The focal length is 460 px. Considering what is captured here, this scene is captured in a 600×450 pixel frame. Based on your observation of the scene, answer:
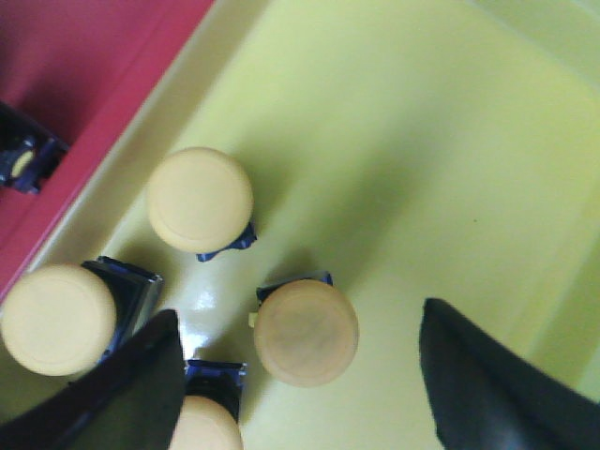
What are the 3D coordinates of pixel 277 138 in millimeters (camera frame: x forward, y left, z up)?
(249, 10, 41)

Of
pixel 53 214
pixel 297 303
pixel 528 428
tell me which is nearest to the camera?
pixel 528 428

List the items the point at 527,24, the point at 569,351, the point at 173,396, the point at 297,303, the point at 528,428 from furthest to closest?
the point at 527,24 → the point at 569,351 → the point at 297,303 → the point at 173,396 → the point at 528,428

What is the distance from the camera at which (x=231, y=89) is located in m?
0.250

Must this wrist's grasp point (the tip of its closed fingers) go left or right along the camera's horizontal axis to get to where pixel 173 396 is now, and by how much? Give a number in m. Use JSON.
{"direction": "left", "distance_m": 0.030}

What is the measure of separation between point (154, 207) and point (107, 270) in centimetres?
5.4

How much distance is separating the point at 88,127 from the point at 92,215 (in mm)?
41

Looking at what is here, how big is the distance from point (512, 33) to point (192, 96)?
0.592ft

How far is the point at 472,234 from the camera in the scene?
0.819ft

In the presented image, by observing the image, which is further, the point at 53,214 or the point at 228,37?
the point at 228,37

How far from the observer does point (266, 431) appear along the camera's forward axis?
0.771ft

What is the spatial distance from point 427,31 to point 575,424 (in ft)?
0.775

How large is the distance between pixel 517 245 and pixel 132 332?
201 millimetres

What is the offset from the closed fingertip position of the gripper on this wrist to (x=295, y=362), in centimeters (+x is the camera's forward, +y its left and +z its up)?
(3.3, 0.3, -1.6)

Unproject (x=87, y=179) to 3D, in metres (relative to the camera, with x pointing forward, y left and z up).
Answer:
(0.211, 0.095, 0.016)

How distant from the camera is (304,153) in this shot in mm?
249

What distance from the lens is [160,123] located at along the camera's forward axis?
23.1 centimetres

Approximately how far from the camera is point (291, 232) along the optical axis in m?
0.245

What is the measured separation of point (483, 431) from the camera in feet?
0.265

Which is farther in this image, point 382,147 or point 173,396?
point 382,147

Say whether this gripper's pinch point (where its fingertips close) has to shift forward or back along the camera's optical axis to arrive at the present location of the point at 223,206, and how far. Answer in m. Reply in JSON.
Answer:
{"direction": "forward", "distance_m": 0.052}

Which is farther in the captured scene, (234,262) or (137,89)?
(234,262)

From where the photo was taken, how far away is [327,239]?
24.5cm

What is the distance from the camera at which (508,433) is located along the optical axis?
2.79 inches

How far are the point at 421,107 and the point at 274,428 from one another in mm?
186

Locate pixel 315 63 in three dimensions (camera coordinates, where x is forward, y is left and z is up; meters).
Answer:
(0.253, -0.010, 0.082)

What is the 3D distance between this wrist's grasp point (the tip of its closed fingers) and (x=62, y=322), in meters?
0.095
